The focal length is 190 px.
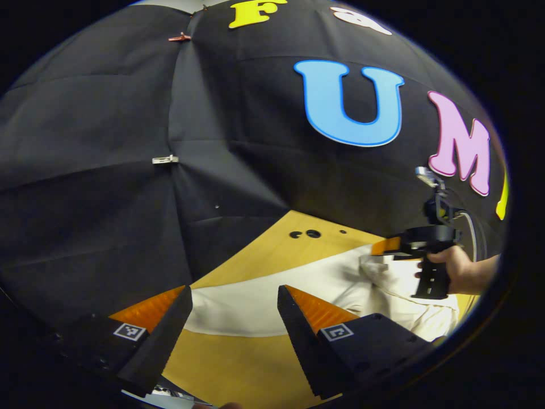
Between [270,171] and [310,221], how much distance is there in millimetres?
260

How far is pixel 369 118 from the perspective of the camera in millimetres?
414

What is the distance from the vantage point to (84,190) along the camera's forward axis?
0.298 m

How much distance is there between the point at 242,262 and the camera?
0.435 meters

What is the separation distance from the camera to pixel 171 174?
564 mm

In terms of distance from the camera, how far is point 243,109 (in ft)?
1.883

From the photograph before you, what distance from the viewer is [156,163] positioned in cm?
50.5

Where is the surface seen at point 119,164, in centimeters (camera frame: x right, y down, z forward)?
(-44.6, -14.5, 38.7)

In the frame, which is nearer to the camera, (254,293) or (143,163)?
(254,293)

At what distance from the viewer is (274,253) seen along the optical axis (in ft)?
1.587

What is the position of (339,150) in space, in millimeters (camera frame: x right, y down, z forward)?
(213, -187, 516)

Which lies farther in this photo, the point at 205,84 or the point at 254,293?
the point at 205,84

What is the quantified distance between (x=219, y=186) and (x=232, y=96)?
1.308 ft

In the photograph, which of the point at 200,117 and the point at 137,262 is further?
the point at 200,117

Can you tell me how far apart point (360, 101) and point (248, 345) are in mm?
696

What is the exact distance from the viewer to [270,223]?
0.772 m

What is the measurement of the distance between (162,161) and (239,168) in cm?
28.8
